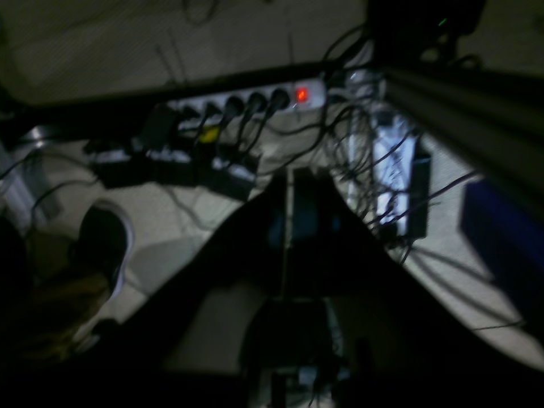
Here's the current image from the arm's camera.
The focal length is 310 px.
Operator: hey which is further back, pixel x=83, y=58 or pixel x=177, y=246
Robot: Looks like pixel x=177, y=246.
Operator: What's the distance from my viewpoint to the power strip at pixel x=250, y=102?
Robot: Somewhere near 672 mm.
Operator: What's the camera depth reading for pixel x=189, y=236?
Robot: It's about 882 mm away.
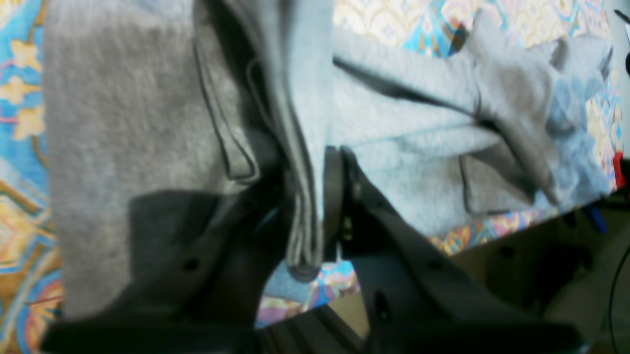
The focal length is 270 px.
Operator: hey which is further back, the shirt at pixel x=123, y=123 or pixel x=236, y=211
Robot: Looks like the shirt at pixel x=123, y=123.
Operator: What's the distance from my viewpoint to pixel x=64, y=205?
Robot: Somewhere near 124 mm.
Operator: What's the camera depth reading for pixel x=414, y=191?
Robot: It's about 230 mm away.
